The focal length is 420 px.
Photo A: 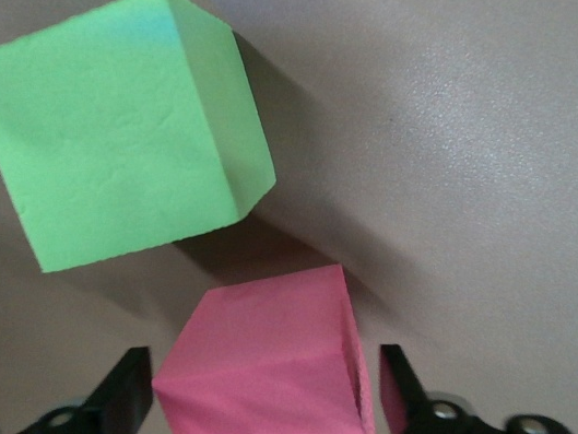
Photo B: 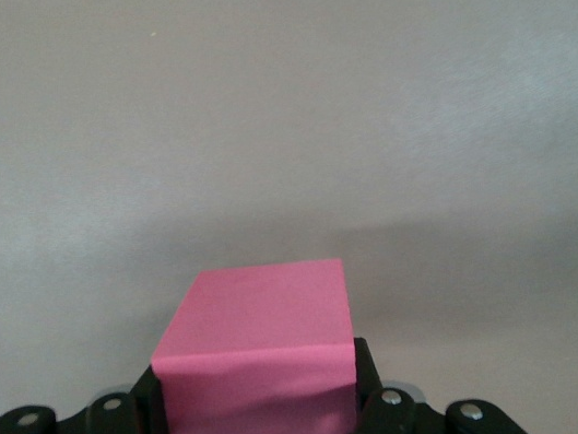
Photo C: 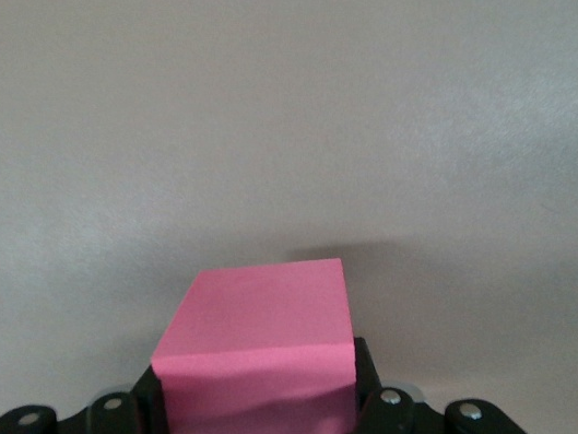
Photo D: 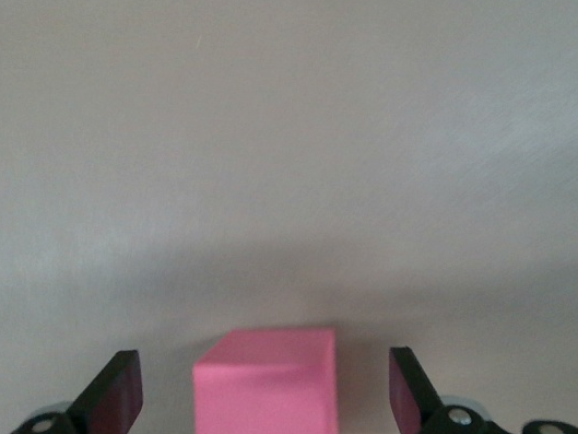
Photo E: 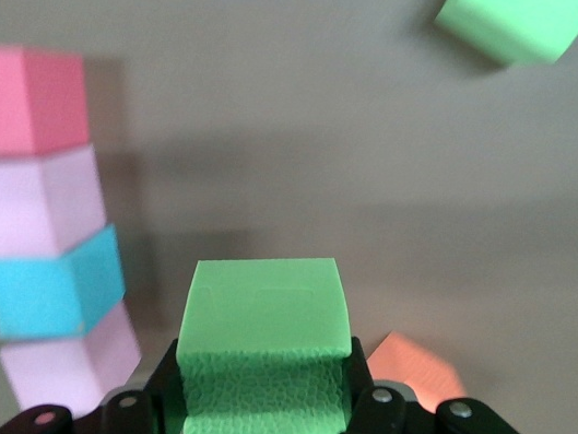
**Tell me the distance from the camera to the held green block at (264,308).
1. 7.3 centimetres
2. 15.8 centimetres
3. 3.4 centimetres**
2. 15.8 centimetres

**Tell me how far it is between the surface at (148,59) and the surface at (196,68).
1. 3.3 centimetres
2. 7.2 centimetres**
1. 3.3 centimetres

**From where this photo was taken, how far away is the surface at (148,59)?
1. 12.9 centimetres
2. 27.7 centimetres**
2. 27.7 centimetres

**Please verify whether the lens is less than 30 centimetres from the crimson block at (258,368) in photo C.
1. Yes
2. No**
1. Yes

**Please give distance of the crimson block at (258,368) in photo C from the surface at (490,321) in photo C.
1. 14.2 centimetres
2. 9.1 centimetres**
1. 14.2 centimetres

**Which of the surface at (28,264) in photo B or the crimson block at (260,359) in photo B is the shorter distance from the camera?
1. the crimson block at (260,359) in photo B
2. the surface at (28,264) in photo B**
1. the crimson block at (260,359) in photo B

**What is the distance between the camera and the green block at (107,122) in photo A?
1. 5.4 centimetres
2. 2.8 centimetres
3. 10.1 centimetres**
3. 10.1 centimetres

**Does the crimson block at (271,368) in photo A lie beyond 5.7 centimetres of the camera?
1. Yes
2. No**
1. Yes

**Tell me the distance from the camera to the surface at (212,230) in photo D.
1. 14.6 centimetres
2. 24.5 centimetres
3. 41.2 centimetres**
2. 24.5 centimetres

